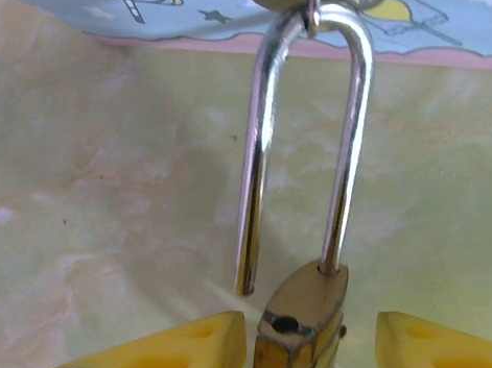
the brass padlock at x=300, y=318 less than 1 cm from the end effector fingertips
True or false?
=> False
